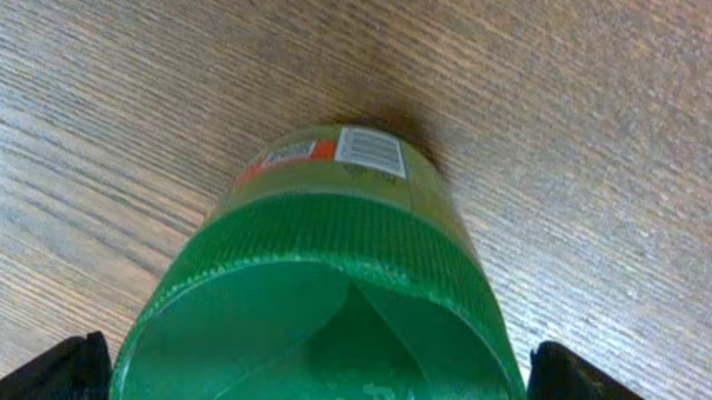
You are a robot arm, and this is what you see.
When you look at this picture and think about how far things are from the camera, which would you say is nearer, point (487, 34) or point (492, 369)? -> Point (492, 369).
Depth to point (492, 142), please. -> 6.0 inches.
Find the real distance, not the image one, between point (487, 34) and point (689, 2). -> 1.9 inches.
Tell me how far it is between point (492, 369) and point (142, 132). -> 4.7 inches.
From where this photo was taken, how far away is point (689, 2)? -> 5.5 inches.
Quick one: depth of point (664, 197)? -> 6.2 inches.
